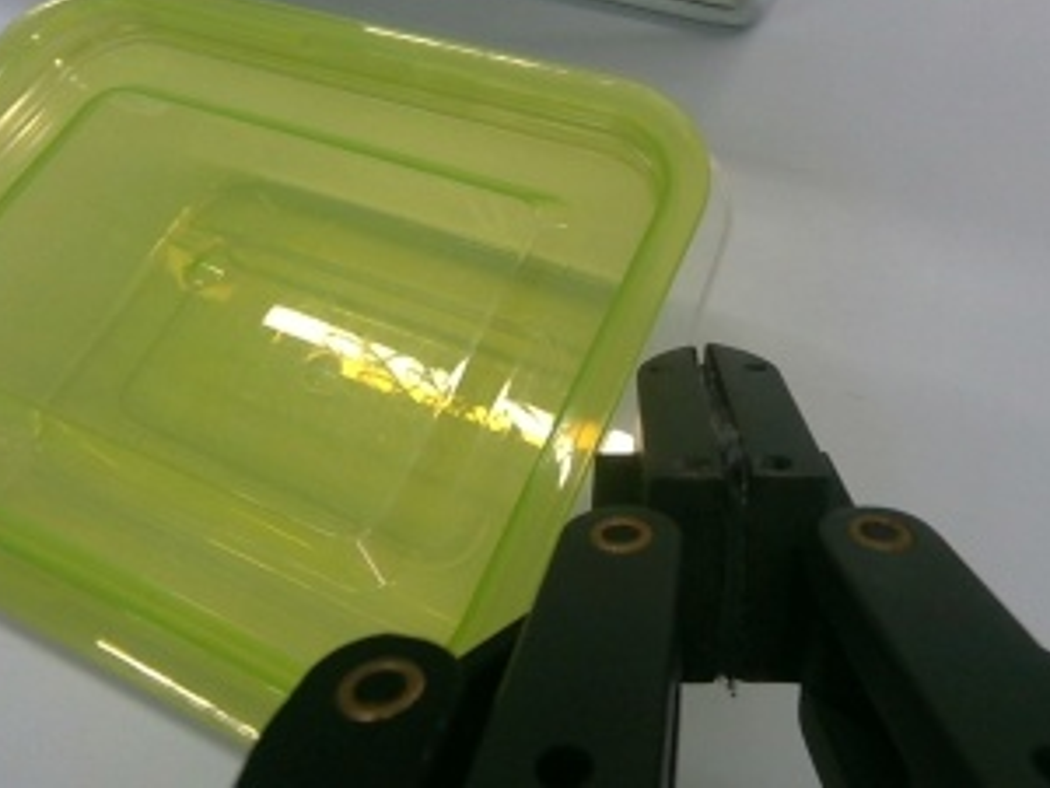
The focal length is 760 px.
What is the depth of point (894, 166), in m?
0.178
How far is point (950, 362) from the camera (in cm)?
15.7
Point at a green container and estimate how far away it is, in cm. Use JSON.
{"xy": [295, 236], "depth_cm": 19.3}
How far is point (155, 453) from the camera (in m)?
0.173
